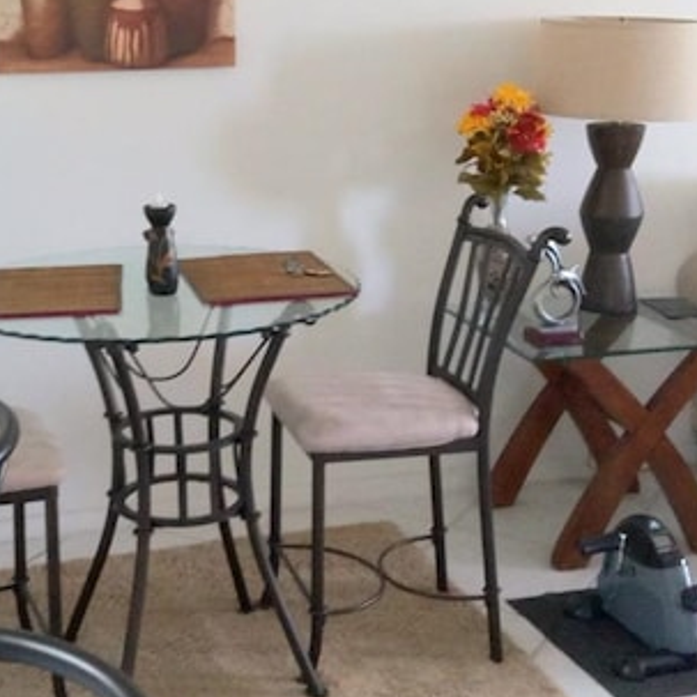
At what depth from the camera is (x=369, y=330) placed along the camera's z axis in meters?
3.67

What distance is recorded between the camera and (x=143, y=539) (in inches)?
104

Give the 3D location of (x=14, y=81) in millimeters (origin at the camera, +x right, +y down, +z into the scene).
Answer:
(-851, -681, 3154)

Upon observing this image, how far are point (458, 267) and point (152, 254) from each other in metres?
1.08

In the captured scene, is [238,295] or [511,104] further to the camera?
[511,104]

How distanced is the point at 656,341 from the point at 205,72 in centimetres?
135

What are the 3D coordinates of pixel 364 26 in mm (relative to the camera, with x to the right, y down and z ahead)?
(45, -873, 3432)

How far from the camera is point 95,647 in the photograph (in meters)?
2.90

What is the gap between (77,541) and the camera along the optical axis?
339 centimetres

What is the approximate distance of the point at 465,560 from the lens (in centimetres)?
341

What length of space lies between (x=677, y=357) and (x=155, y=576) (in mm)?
1788

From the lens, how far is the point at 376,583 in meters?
3.26

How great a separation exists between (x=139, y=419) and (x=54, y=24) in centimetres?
112

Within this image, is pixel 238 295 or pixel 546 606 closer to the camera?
pixel 238 295

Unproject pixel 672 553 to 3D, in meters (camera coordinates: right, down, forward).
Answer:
(0.69, 0.43, 2.89)

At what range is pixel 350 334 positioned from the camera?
3650mm

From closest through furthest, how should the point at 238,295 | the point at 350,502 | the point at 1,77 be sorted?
the point at 238,295, the point at 1,77, the point at 350,502

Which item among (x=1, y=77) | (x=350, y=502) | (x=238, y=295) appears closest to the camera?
(x=238, y=295)

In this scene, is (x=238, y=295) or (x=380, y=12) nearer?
(x=238, y=295)

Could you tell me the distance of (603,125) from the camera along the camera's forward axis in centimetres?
350

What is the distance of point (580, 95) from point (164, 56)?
1.06m

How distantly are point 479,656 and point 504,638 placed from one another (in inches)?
4.4

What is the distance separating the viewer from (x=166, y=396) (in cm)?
345
